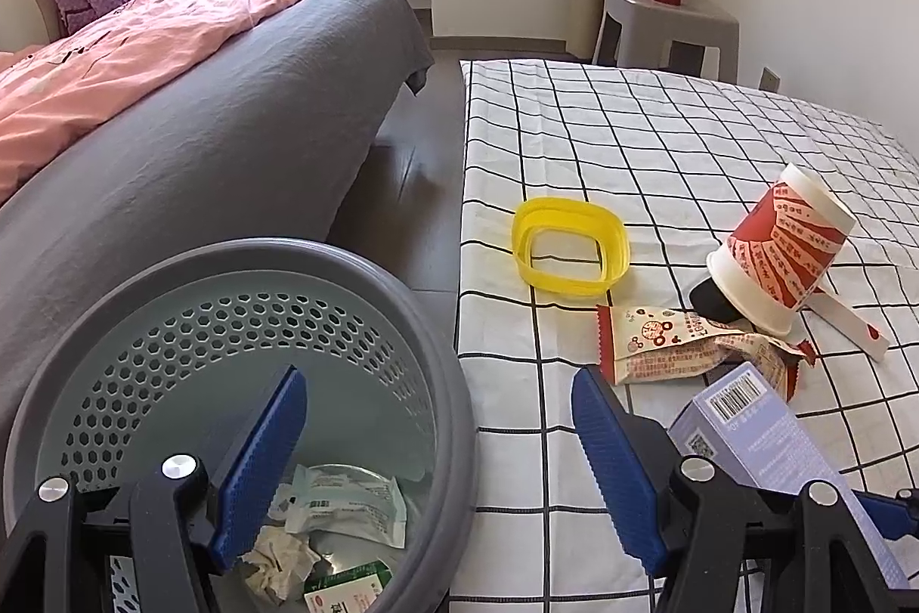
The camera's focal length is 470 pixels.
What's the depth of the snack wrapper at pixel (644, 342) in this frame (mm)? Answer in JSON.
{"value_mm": 216}
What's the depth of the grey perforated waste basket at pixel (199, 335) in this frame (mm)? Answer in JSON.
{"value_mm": 298}
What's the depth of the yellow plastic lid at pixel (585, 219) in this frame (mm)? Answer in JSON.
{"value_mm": 289}
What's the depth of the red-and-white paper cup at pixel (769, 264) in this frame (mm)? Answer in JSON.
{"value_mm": 201}
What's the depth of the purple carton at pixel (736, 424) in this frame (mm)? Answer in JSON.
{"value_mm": 155}
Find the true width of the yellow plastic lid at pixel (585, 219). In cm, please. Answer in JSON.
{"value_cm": 7.3}
